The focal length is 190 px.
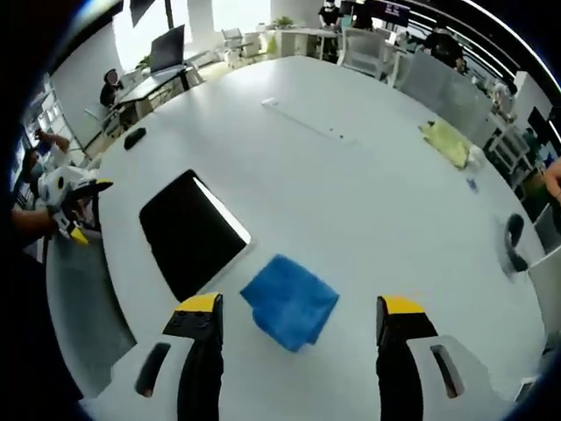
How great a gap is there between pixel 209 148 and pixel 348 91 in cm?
52.9

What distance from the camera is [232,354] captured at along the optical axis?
7.60 inches

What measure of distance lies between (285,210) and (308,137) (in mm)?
201

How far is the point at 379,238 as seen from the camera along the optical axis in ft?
0.931

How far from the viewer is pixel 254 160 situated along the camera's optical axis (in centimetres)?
36.0

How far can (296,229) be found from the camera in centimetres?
29.0

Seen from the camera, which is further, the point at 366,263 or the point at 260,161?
the point at 260,161

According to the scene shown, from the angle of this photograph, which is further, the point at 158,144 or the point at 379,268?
the point at 158,144

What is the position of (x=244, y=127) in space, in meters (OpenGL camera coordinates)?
(-0.120, 0.219, -0.420)

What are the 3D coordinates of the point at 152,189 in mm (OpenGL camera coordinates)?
(-316, 55, -327)

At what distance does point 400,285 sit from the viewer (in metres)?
0.243

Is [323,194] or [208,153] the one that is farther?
[208,153]

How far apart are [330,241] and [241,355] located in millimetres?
219

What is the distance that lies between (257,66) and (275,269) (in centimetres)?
97.8

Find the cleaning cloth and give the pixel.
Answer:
(289, 300)

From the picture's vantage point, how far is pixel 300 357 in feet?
0.642

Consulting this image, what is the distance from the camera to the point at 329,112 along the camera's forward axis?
46.1cm

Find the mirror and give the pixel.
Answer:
(188, 233)

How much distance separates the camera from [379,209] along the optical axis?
0.311 metres
